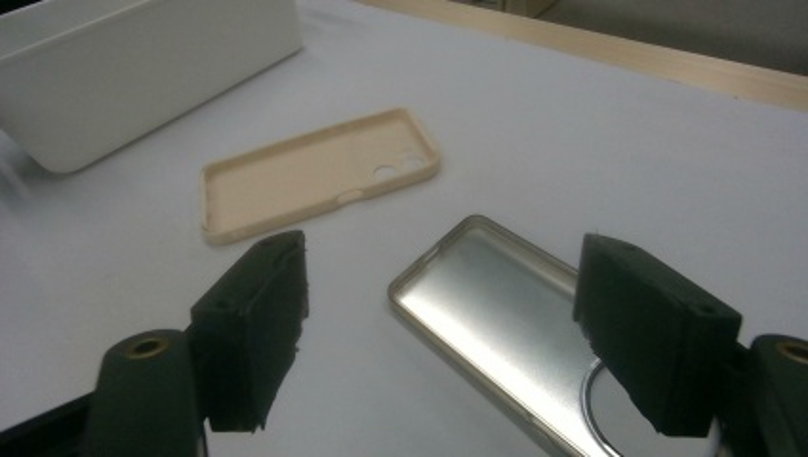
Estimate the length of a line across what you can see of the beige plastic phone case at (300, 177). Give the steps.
Actual span ≈ 17.1 cm
Endpoints: (202, 208), (430, 138)
Span in pixels = sqrt((430 - 202)^2 + (208 - 138)^2) = 239 px
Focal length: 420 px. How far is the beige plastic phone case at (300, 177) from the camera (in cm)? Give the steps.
Depth = focal length * actual span / span in pixels = 420 * 17.1 / 239 = 30.1 cm
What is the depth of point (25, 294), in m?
0.261
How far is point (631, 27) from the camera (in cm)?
179.7
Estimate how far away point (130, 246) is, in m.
0.279
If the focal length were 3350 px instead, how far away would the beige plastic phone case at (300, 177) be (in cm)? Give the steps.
Depth = focal length * actual span / span in pixels = 3350 * 17.1 / 239 = 239.7 cm
